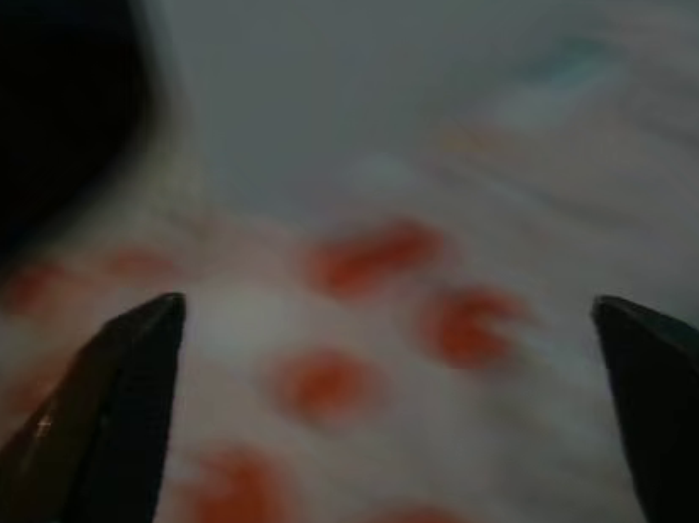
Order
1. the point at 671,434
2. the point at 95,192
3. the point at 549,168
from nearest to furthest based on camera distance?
the point at 671,434 < the point at 549,168 < the point at 95,192

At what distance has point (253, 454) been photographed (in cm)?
32.7

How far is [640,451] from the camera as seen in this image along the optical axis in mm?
99

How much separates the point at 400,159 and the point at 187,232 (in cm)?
14.1

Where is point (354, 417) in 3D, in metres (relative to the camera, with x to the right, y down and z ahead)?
(0.002, 0.073, 0.326)

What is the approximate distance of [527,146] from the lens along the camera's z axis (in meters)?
0.39

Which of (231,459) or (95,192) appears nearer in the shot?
(231,459)

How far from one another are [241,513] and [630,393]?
25.1cm

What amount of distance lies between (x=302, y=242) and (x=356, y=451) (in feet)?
0.40

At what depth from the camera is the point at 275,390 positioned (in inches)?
13.38

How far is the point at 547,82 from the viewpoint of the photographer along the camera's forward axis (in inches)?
16.10

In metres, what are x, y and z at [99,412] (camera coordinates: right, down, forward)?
(-0.028, 0.017, 0.078)

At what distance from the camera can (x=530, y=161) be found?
0.38 m

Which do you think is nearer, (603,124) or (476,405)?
(476,405)

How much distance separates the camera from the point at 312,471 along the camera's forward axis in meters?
0.32

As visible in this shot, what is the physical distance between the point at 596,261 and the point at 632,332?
243 mm

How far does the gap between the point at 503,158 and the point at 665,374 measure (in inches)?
12.25

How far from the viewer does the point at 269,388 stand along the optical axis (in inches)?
13.43

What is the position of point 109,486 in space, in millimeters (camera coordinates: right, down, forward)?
(-27, 25, 77)

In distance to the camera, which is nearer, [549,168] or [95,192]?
[549,168]

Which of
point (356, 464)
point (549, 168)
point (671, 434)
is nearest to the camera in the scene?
point (671, 434)

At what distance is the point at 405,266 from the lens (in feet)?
1.19

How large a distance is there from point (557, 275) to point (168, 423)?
10.51 inches
